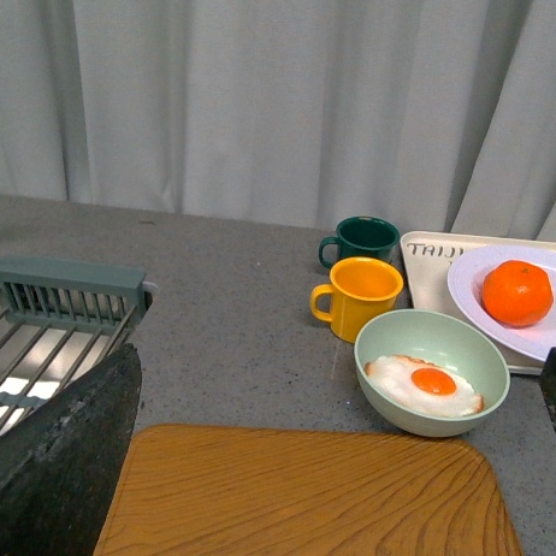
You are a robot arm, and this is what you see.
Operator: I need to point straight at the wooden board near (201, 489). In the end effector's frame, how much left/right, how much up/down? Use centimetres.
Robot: The sideways and vertical offset from the gripper's axis to the wooden board near (201, 489) is 7.7 cm left and 24.6 cm down.
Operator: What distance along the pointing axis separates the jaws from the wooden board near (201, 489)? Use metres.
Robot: In the pointing direction, the distance still to close between the jaws and the wooden board near (201, 489) is 0.147 m.
